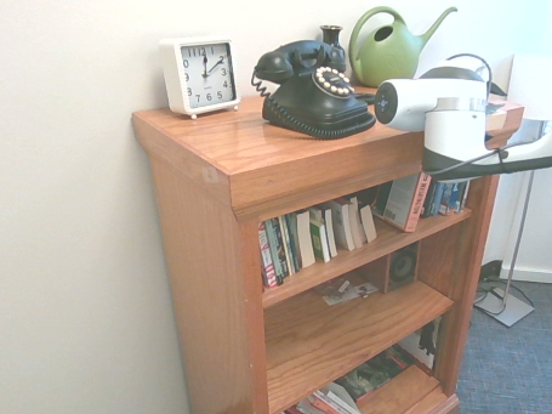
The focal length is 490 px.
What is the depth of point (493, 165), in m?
0.74
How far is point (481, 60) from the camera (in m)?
0.89
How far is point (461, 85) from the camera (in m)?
0.74
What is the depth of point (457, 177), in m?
0.77
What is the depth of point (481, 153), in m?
0.75
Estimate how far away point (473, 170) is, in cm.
75.1
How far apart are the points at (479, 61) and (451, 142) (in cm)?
23.0
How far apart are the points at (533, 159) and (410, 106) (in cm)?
20.5
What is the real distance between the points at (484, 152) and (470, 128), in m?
0.04
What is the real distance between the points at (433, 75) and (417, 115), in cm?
6.8
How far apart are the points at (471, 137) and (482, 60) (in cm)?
22.4
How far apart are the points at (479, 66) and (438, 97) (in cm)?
19.8
